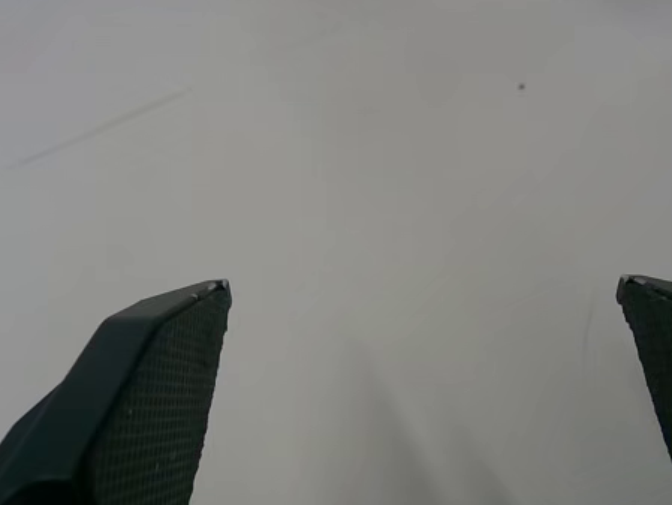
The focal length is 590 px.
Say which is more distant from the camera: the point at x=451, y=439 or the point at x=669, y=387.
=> point at x=451, y=439
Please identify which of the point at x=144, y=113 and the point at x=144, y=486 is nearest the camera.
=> point at x=144, y=486
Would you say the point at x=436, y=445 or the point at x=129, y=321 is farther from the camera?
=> point at x=436, y=445
